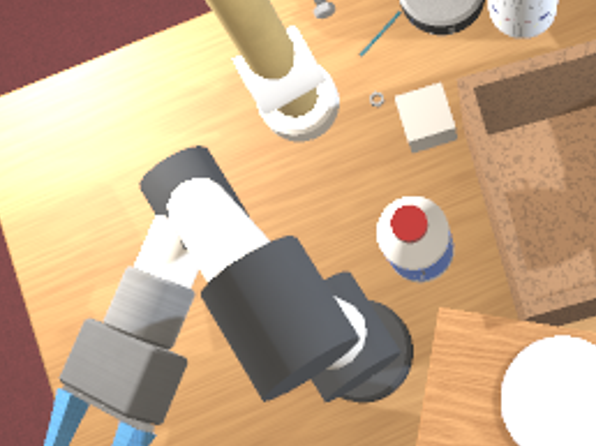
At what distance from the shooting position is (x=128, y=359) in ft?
3.274

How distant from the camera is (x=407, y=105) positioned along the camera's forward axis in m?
1.070

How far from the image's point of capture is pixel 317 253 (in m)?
1.106

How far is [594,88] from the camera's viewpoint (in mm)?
1025

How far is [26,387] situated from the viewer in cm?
195.6

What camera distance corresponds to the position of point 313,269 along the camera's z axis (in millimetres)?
720

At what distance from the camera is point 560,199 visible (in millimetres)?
1072

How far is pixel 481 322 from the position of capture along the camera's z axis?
0.920 meters

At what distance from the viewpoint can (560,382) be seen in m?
0.897
